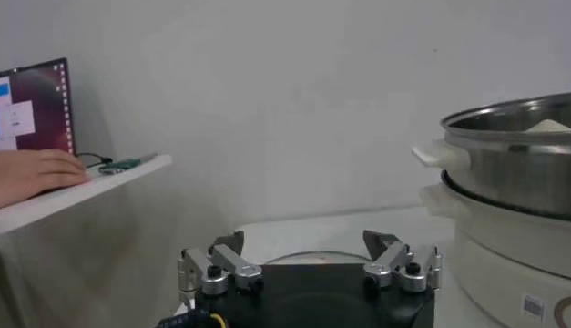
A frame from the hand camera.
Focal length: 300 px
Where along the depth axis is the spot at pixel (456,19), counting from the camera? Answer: about 57.1 centimeters
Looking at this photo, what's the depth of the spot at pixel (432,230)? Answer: about 55.3 centimeters
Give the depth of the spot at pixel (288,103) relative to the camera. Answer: about 67.1 centimeters
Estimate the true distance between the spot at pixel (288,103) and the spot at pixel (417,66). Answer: about 27.8 centimeters
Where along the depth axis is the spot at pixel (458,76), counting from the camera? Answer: about 59.3 centimeters
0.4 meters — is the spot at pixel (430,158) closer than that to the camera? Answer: yes
